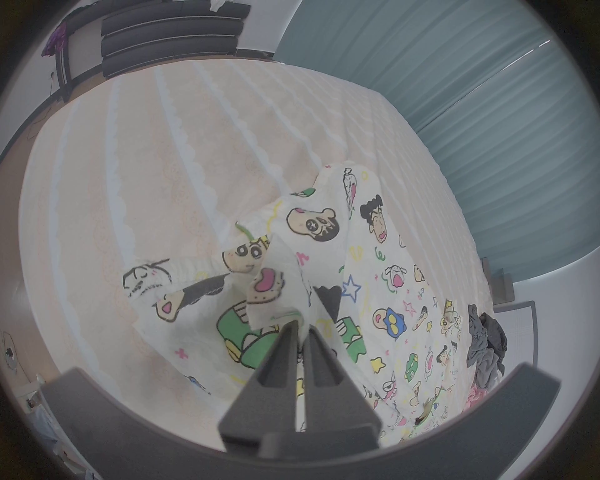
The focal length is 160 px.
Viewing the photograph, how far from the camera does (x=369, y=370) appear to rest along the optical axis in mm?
133

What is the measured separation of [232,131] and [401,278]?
0.301 metres

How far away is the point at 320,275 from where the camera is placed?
0.133 meters

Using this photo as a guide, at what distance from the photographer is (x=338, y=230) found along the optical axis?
0.145 m

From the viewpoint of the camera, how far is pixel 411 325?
0.639 ft

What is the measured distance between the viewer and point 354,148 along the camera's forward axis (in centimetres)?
26.8

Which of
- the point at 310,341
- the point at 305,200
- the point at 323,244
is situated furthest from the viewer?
the point at 305,200

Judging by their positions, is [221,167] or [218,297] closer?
[218,297]

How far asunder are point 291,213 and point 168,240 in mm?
106

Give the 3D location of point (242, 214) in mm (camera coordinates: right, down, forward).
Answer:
(-51, -23, 140)

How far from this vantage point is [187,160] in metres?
0.128

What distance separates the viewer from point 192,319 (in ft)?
0.234

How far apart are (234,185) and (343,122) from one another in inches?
11.02

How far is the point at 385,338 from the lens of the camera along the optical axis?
0.159m

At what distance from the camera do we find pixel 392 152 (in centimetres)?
36.9

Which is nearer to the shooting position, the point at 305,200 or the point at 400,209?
the point at 305,200

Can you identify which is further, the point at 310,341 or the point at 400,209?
the point at 400,209

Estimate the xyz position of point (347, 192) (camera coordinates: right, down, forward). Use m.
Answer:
(0.051, -0.050, 0.164)

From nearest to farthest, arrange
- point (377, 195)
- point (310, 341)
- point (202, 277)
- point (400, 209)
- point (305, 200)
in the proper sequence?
1. point (310, 341)
2. point (202, 277)
3. point (305, 200)
4. point (377, 195)
5. point (400, 209)

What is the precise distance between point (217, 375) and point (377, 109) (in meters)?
0.813

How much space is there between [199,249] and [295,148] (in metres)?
0.168

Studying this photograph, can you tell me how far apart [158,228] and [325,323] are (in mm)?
149

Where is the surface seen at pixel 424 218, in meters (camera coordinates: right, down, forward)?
(0.314, -0.055, 0.342)
